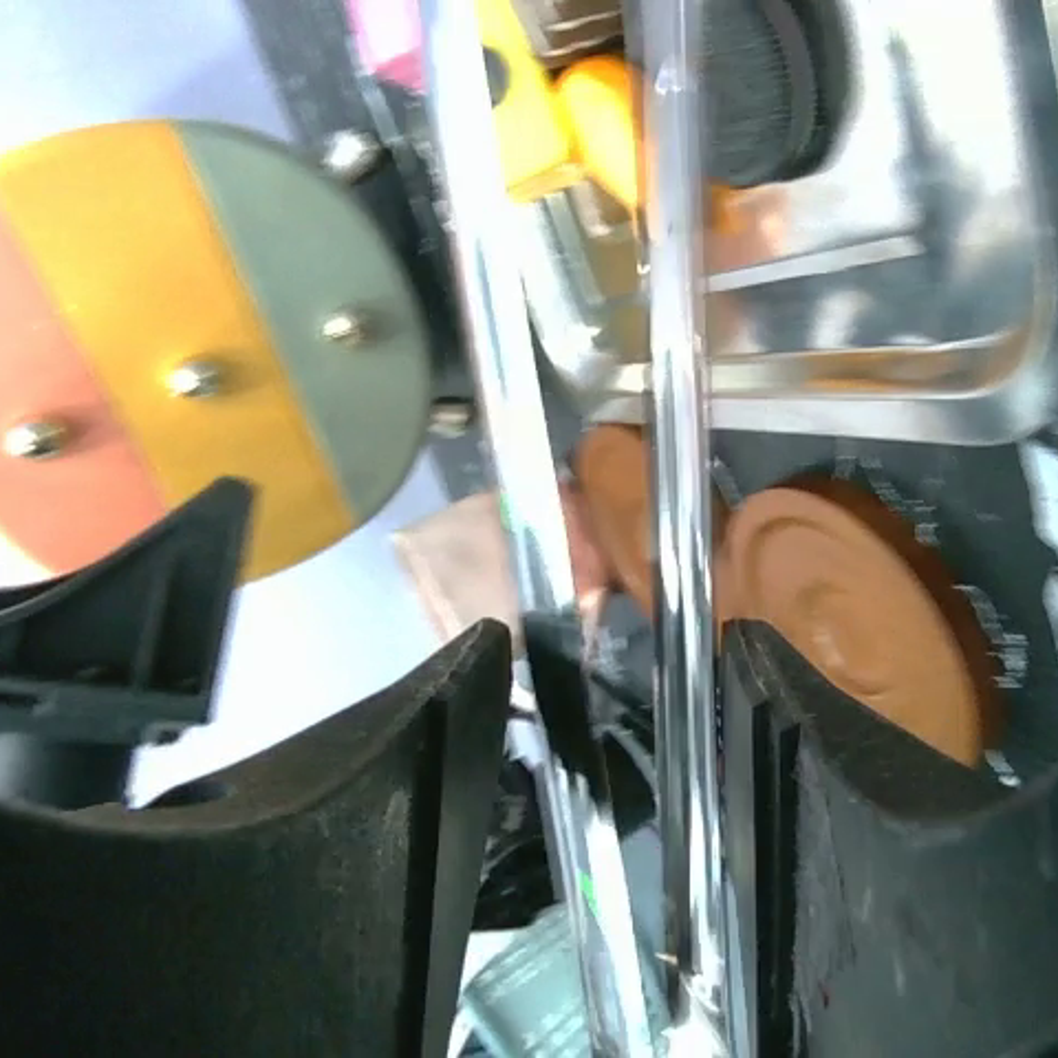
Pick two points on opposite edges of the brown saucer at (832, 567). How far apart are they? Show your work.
Physical size ≈ 9.8 cm
Edges: (742, 507), (997, 696)
Size in pixels = √((997 − 742)² + (696 − 507)²) = 317 px
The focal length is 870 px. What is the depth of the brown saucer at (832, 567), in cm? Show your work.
Distance from the camera = focal length × physical size / size in pixels = 870 × 9.8 / 317 = 26.9 cm
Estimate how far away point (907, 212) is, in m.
0.19
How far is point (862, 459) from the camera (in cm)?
24.2
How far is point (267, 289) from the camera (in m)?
0.43
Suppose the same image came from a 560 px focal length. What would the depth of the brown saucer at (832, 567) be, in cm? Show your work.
Distance from the camera = focal length × physical size / size in pixels = 560 × 9.8 / 317 = 17.3 cm
